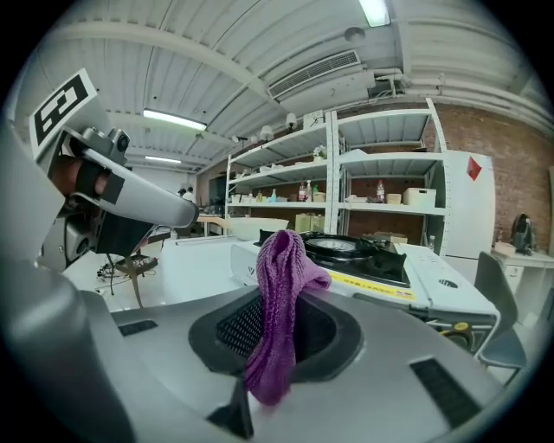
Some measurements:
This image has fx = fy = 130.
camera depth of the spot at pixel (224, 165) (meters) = 3.774
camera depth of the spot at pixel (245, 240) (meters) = 0.549
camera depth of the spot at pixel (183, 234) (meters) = 2.053
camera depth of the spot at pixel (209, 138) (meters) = 2.825
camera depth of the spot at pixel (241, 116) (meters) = 2.269
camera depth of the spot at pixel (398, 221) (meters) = 1.221
